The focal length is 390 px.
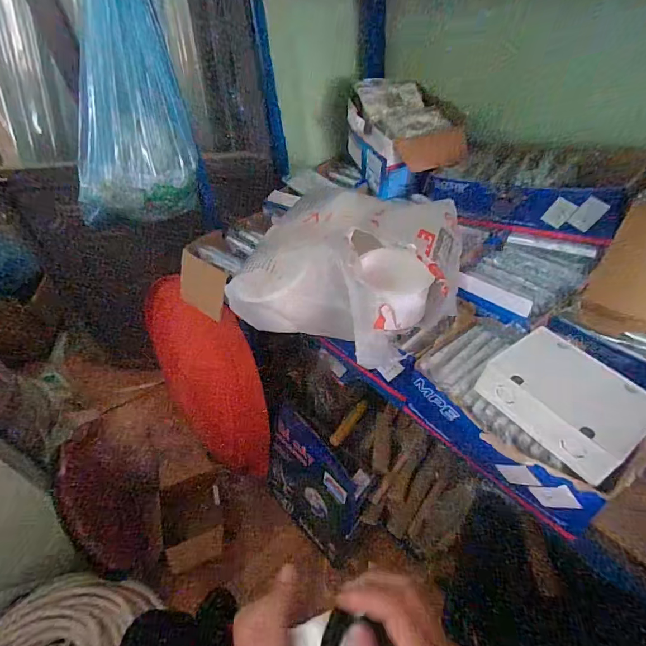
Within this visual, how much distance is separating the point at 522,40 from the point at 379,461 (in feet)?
2.907

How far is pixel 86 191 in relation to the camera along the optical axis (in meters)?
0.557

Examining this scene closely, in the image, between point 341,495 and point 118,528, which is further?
point 118,528

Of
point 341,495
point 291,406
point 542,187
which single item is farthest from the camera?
point 291,406

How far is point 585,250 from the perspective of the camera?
1.831 ft

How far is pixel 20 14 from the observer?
92.5 centimetres

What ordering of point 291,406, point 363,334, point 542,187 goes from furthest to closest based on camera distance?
point 291,406, point 542,187, point 363,334

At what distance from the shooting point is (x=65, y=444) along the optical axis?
0.968m

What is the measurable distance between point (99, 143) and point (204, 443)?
0.901 metres

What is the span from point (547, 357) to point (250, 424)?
3.100 feet

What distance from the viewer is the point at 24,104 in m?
1.056

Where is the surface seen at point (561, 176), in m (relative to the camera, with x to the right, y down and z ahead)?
(0.340, -0.209, 0.556)

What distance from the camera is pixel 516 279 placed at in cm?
56.5

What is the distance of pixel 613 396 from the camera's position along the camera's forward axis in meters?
0.391

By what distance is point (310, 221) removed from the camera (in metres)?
0.545

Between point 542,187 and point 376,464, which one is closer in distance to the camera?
point 542,187

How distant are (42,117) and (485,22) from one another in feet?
3.662

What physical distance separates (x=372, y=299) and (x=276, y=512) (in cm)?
93.2

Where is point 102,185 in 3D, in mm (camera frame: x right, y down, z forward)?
(-300, -187, 531)

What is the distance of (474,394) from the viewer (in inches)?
16.92

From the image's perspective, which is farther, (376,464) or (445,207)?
(376,464)

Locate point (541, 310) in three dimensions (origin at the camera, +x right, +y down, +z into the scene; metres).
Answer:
(0.289, -0.017, 0.516)

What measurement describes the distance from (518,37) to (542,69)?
68 mm
